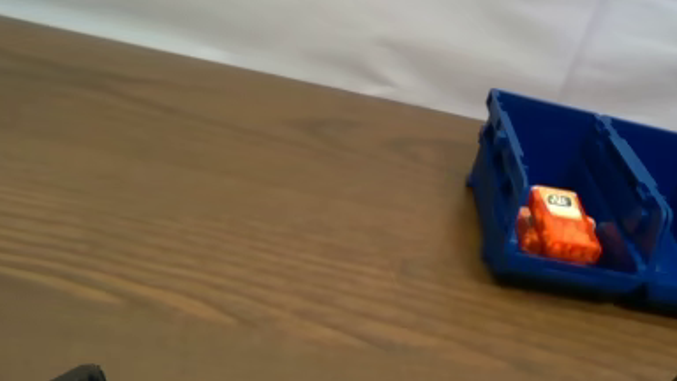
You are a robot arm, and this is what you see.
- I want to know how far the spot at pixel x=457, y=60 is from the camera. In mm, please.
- 608 mm from the camera.
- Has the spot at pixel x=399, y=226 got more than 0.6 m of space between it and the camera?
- Nope.
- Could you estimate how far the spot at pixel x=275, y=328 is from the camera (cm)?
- The spot at pixel x=275, y=328 sits about 32 cm away.
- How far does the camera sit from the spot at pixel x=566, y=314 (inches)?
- 15 in from the camera.
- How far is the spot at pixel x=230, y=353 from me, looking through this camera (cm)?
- Roughly 30 cm from the viewpoint.
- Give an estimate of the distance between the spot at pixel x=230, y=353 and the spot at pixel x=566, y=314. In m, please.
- Straight line: 0.22 m.
